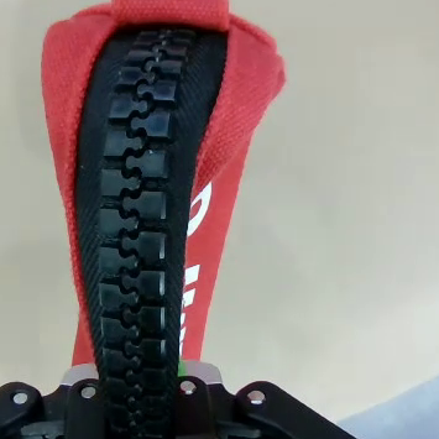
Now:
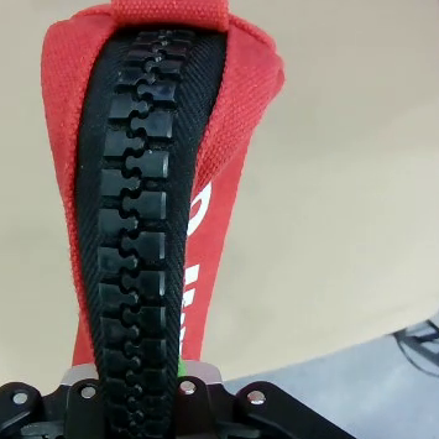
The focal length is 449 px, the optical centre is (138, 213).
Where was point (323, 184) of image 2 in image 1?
[380, 206]
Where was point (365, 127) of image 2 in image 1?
[424, 128]
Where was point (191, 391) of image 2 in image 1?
on the gripper
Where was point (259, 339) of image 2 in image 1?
[314, 394]
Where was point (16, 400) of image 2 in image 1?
on the gripper
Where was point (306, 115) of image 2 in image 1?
[353, 122]
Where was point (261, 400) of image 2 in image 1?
on the gripper
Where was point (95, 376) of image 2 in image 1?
on the gripper
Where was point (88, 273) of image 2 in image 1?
on the gripper
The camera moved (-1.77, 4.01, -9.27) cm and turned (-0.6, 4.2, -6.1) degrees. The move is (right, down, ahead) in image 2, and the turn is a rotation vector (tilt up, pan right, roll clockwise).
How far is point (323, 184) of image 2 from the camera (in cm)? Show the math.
Same point in image 1: (380, 206)
Lens distortion: too large to triangulate
Depth by eye ≈ 43.8 cm
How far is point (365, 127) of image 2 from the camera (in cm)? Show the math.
Same point in image 1: (424, 128)
Lens distortion: too large to triangulate
Depth by eye ≈ 42.4 cm
